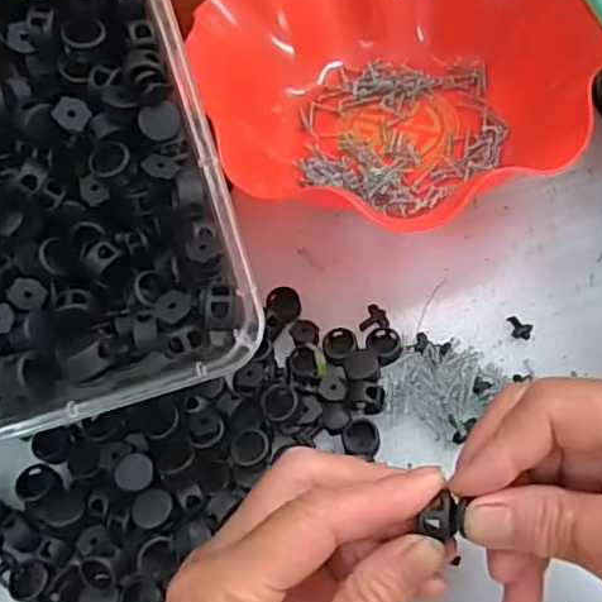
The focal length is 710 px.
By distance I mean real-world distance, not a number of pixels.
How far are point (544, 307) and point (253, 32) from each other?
239 millimetres

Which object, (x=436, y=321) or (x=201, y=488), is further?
(x=436, y=321)

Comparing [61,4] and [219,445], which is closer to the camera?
[61,4]

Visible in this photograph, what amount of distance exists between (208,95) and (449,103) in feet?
0.47

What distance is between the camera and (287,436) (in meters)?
0.33

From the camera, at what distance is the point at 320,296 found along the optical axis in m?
0.36

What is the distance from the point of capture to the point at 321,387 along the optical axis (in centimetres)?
33.0

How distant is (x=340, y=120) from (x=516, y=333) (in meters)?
0.18

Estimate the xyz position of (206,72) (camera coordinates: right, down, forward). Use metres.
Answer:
(-0.052, -0.127, 0.395)

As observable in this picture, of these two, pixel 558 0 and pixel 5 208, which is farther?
pixel 558 0

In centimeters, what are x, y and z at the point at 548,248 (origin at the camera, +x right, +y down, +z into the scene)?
(12.9, -2.7, 35.8)

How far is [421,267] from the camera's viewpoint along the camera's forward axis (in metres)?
0.37

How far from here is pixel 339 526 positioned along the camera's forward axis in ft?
0.69

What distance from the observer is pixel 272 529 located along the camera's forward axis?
20.7 cm

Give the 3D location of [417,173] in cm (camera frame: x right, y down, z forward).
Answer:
(6.6, -7.2, 39.3)

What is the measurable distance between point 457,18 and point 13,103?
0.26 m

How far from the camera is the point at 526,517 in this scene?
0.21 meters

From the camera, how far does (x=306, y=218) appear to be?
0.40 metres

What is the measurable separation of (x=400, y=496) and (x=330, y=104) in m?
0.28

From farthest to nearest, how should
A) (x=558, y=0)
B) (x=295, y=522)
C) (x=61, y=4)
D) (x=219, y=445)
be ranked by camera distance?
1. (x=558, y=0)
2. (x=219, y=445)
3. (x=61, y=4)
4. (x=295, y=522)

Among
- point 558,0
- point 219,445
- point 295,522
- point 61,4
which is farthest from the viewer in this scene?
point 558,0

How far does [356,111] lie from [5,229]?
223mm

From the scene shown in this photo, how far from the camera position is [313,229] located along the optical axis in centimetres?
39.2
